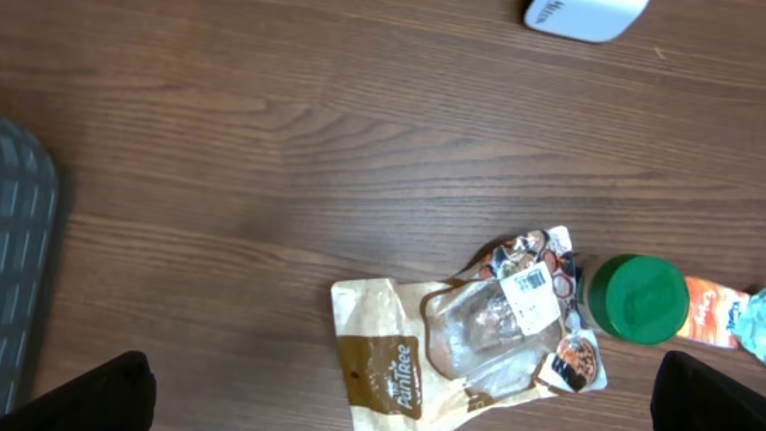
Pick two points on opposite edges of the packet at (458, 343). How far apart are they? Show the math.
Real span ≈ 19.8 cm
Edges: (343, 373), (575, 314)
Span in pixels = √((575 - 343)² + (373 - 314)²) = 239 px
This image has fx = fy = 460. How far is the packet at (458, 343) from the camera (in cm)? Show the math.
Depth = focal length · real span / span in pixels = 460 · 19.8 / 239 = 38.1 cm
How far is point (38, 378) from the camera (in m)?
0.373
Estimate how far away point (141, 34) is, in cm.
39.3
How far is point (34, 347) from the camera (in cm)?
37.4
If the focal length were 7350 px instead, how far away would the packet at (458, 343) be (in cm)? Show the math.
Depth = focal length · real span / span in pixels = 7350 · 19.8 / 239 = 608.9 cm
